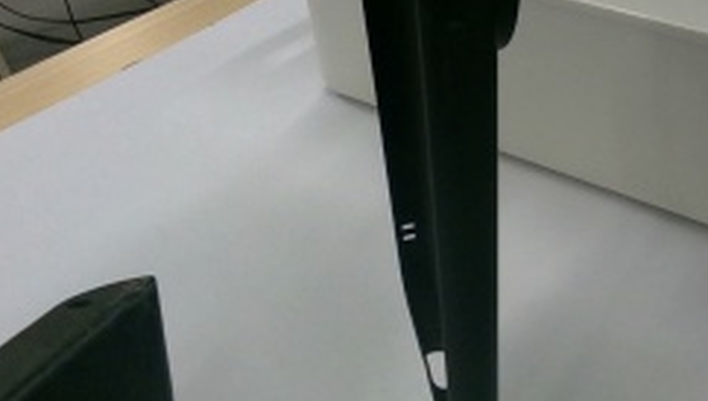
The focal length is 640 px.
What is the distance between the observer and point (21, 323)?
276 millimetres

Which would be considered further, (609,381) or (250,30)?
(250,30)

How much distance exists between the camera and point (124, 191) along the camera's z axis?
34.2 cm

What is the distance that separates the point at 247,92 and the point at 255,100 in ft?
0.042

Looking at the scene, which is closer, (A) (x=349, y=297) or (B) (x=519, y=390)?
(B) (x=519, y=390)

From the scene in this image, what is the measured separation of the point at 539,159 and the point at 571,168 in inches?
0.69

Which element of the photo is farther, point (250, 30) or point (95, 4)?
point (95, 4)

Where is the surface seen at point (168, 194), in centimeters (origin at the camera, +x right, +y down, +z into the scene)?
(-9.3, -0.2, 33.6)

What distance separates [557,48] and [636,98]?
0.134ft

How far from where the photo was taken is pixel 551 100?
0.296 m

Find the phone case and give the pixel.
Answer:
(452, 194)

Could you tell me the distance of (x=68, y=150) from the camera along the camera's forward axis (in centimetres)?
37.3

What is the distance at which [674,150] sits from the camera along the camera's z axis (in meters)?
0.270

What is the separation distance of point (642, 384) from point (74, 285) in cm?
24.3

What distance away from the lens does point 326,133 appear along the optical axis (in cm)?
37.1

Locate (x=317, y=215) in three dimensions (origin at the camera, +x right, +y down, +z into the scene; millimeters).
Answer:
(-17, 8, 316)

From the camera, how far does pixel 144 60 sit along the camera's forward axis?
44.9cm

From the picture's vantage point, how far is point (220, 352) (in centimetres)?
25.6
